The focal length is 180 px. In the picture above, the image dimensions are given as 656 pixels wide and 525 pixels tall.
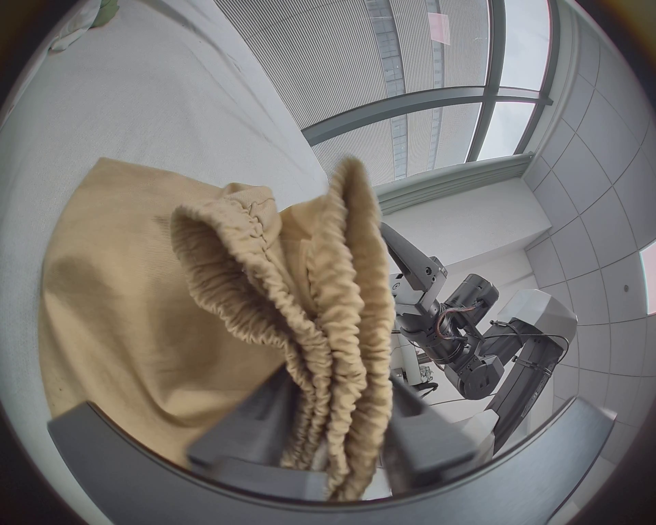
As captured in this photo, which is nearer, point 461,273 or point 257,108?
point 257,108

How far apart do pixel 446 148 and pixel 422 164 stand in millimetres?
297

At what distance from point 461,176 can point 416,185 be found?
1.776 feet

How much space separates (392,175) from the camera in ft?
5.148

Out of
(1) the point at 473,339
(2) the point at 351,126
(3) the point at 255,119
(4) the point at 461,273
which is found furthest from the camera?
(4) the point at 461,273

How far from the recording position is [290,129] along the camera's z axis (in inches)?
27.68

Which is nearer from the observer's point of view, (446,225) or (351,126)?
(351,126)

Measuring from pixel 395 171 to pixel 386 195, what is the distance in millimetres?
257

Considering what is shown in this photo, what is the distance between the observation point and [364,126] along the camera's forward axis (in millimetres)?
1054

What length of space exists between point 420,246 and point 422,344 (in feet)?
5.705

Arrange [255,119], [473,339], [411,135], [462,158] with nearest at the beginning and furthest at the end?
[473,339] < [255,119] < [411,135] < [462,158]

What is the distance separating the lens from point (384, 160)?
1.374 meters

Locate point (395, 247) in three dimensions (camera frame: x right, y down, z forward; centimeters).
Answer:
(5.7, -1.2, 14.3)

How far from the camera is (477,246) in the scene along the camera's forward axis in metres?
1.537

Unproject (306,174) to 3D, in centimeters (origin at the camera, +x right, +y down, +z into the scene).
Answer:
(-9.5, -38.2, 72.2)

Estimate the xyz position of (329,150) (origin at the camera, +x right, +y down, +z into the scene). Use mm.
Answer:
(13, -847, 1209)

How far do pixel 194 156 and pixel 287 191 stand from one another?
11.72 inches

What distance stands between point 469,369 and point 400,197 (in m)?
1.743

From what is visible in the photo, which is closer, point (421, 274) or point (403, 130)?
point (421, 274)

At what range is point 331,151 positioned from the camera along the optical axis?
122.0 cm

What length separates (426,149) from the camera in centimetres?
131.3

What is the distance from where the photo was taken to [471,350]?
0.584ft

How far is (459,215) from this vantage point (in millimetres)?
1624
